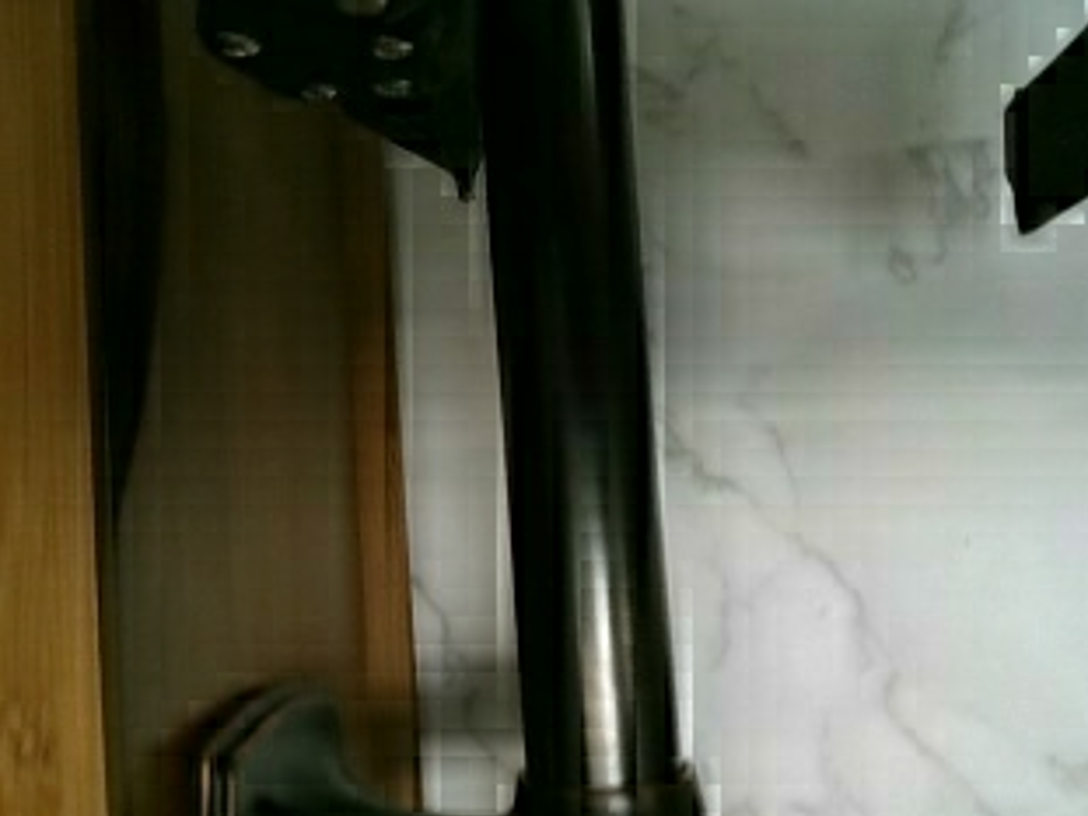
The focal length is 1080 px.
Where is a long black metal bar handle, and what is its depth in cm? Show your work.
Location: (554, 64)
Edge pixels: (504, 398), (647, 389)
Apparent size = √((647 - 504)² + (398 - 389)²) = 143 px
True size ≈ 2.0 cm
Distance = focal length · true size / apparent size = 1080 · 2.0 / 143 = 15.1 cm
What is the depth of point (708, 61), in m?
0.231
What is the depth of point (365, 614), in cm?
21.0
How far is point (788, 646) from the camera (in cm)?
22.0
